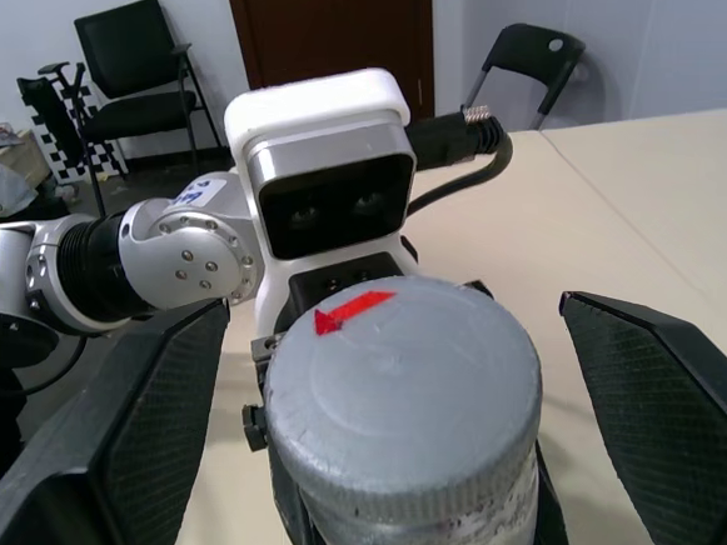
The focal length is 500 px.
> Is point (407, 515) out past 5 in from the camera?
No
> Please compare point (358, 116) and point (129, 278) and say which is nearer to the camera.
Point (358, 116)
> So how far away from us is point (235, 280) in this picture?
Roughly 9.4 in
